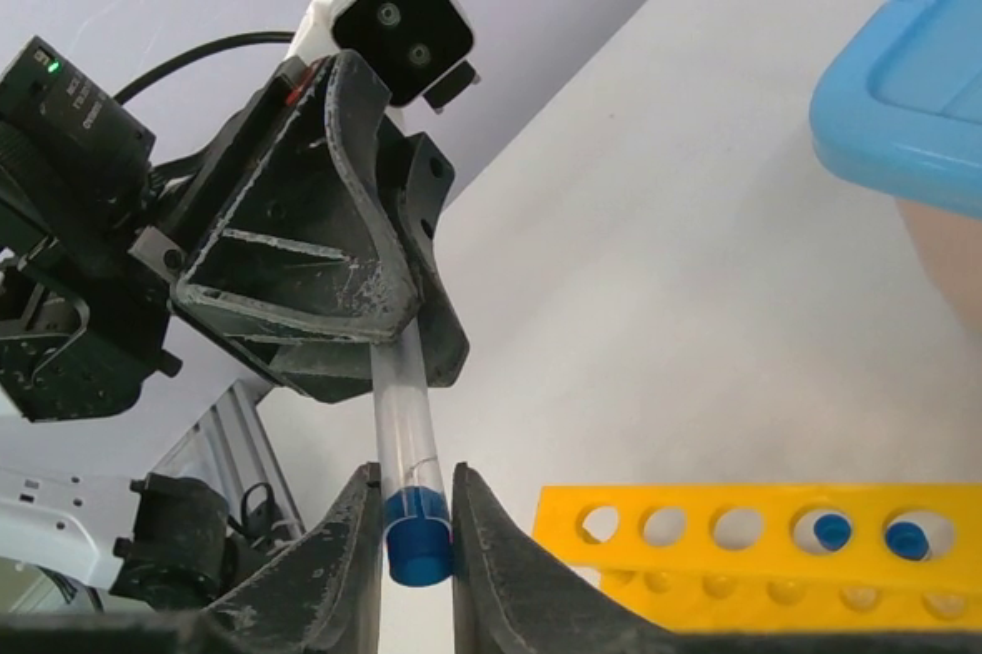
For the blue lid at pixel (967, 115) to get to the tube, it must be dragged across the image to the left.
the depth move for the blue lid to reach the tube, relative to the camera, is closer
The vertical direction in the picture that takes the blue lid to the tube is down.
